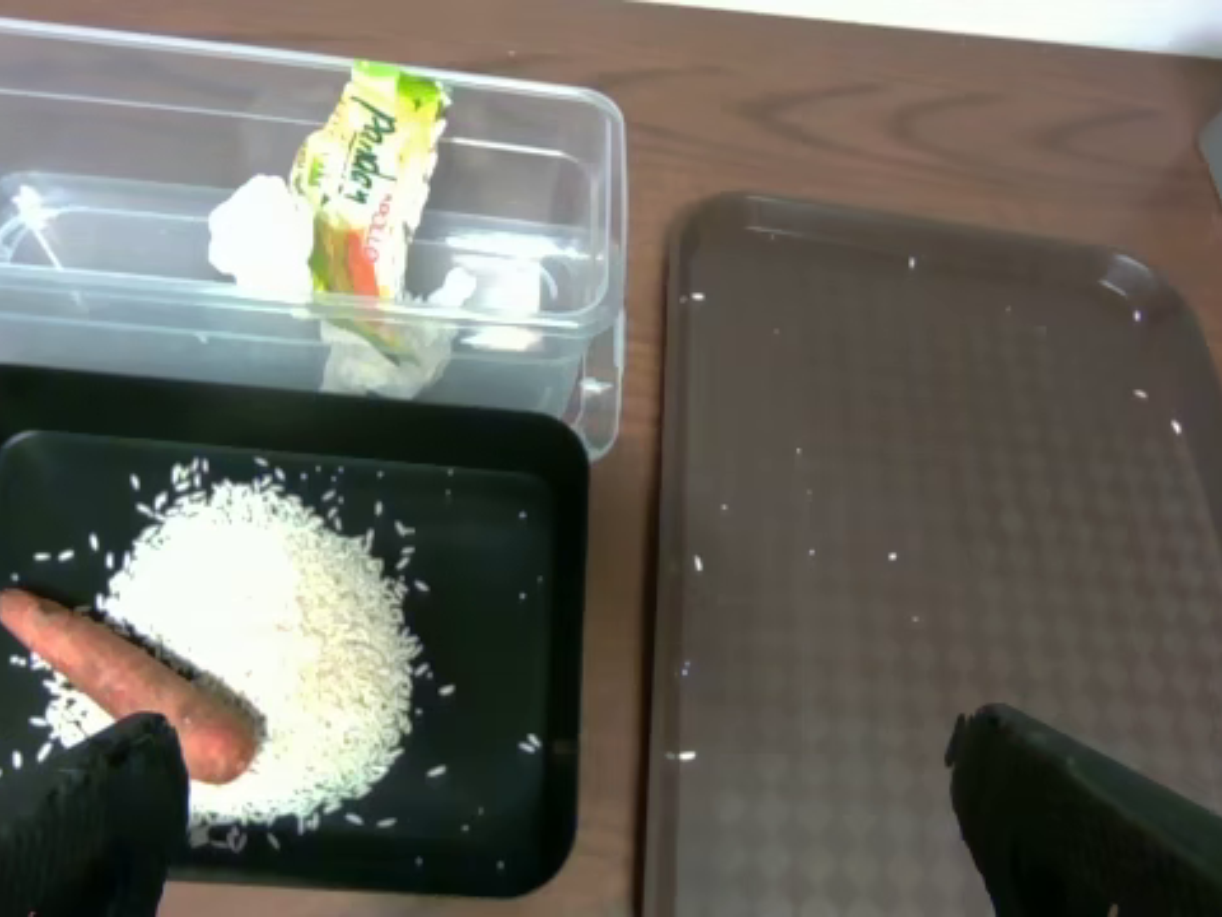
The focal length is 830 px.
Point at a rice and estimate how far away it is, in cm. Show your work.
Position in the image: (260, 599)
Opposite edges: (203, 490), (340, 802)
Size in the image = √((340 − 203)² + (802 − 490)²) = 341 px
True size ≈ 14.7 cm
Distance = focal length × true size ÷ size in the image = 830 × 14.7 ÷ 341 = 35.8 cm
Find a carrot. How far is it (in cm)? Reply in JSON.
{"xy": [108, 666], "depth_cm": 30.8}
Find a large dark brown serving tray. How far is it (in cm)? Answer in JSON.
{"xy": [961, 523], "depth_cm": 40.0}
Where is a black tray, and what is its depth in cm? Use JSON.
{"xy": [29, 444], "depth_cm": 36.9}
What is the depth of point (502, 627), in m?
0.353
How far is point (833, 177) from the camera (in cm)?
50.6
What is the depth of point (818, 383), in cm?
42.9
